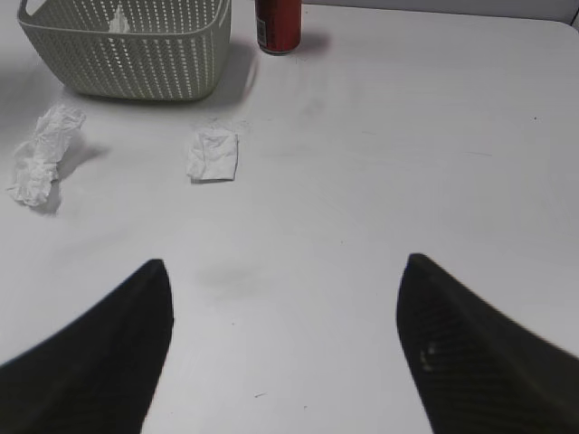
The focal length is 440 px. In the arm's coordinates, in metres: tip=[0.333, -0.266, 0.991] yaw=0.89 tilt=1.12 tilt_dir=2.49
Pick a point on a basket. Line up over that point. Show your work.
Basket: pixel (128, 63)
Where the gripper would land: below the picture
Gap right in the picture ~ -0.159 m
Gap up in the picture ~ 0.337 m
Picture right, in the arm's axes = (cos(yaw), sin(yaw)) = (cos(0.89), sin(0.89)) = (0.629, 0.777)
Picture up, in the arm's axes = (-sin(yaw), cos(yaw)) = (-0.777, 0.629)
Move = gap right * picture right + gap up * picture up = -0.159 * (0.629, 0.777) + 0.337 * (-0.777, 0.629) = (-0.362, 0.088) m
Target = tip + move = (0.333, -0.266) + (-0.362, 0.088) = (-0.029, -0.178) m
Distance to move = sqrt((-0.362)**2 + 0.088**2) = 0.373 m
Lined up before moving (within 0.02 m)? 0.373 >= 0.02, so no
